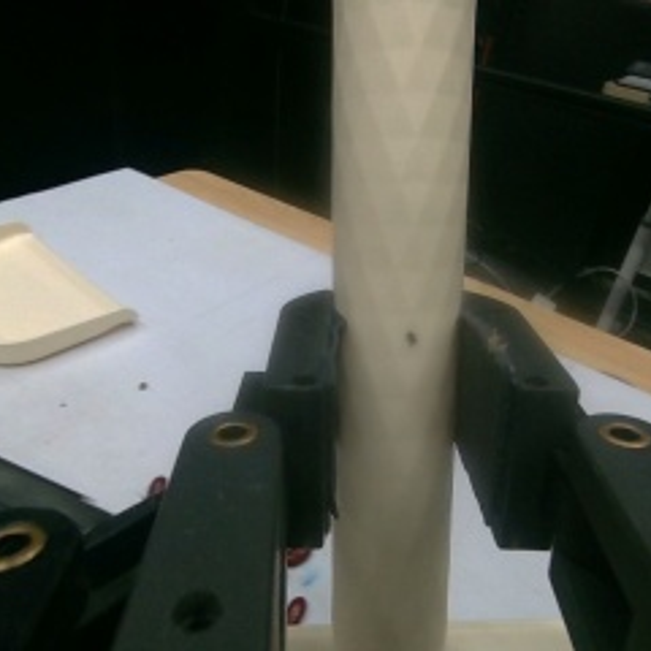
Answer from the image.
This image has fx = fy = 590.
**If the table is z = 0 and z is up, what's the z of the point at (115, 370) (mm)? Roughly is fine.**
0

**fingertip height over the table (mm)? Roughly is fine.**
181

